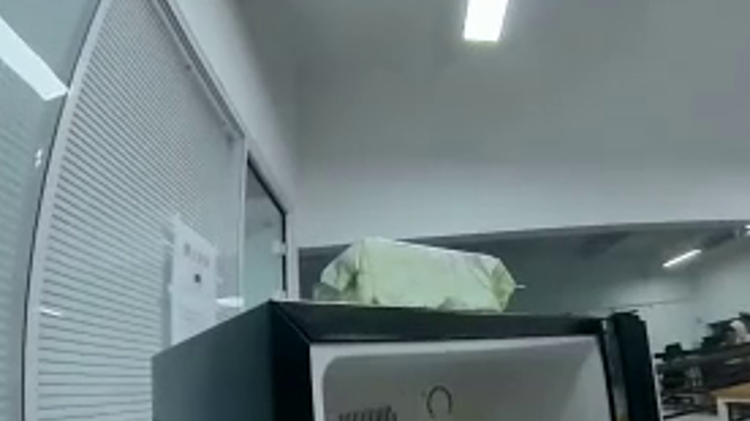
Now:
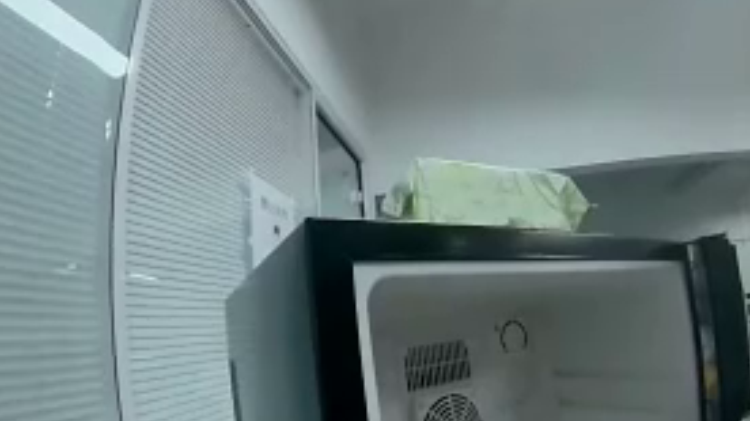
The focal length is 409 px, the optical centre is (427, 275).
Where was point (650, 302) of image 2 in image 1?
[569, 372]
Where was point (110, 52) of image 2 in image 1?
[49, 77]
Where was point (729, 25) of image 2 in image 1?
[644, 108]
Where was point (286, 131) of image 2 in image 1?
[216, 178]
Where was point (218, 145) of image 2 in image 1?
[146, 187]
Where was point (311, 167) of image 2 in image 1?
[236, 216]
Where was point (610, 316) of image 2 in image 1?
[530, 384]
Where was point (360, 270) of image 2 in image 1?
[316, 351]
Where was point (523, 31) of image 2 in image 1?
[453, 100]
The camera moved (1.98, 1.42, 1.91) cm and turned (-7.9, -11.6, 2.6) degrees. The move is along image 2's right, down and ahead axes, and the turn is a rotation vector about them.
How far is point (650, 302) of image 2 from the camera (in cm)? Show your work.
Same point in image 1: (569, 372)
Lens distortion: too large to triangulate
Depth by eye ≈ 42.5 cm
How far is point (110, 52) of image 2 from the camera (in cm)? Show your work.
Same point in image 1: (49, 77)
Lens distortion: too large to triangulate
Depth by eye ≈ 70.1 cm
